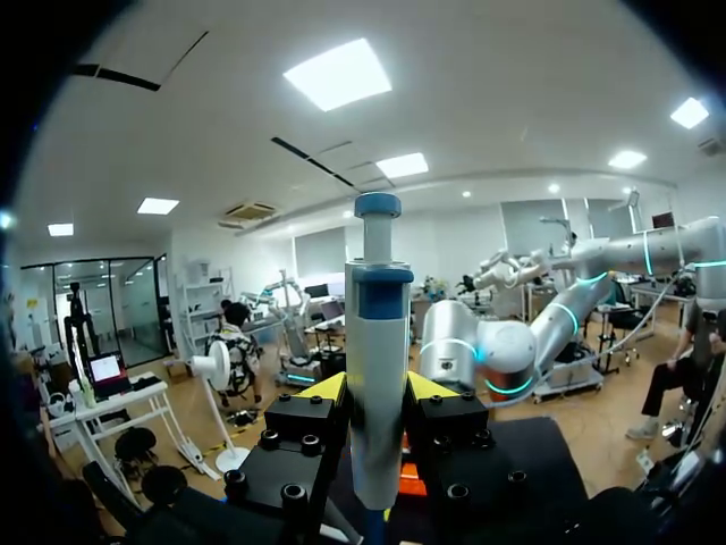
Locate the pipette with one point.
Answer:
[377, 329]

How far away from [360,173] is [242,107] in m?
1.96

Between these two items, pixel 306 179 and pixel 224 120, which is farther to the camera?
pixel 306 179

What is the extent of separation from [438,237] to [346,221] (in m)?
2.06

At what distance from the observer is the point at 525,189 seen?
3.56 meters

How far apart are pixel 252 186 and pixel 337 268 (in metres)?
3.32

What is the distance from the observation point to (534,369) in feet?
1.22

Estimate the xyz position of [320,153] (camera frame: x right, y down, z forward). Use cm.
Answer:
(-58.6, -142.8, 231.1)

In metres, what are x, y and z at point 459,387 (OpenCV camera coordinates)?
(0.120, 0.144, 0.301)

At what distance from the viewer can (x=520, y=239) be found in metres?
4.41

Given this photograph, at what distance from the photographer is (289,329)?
9.355ft

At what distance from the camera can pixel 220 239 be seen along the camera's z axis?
434.7 centimetres

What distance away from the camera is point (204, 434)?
1.52 meters

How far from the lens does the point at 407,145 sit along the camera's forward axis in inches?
93.32

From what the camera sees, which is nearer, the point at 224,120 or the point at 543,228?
the point at 224,120

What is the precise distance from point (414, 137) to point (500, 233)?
3305 millimetres

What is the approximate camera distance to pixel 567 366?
1.49m

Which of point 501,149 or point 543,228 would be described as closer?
point 501,149
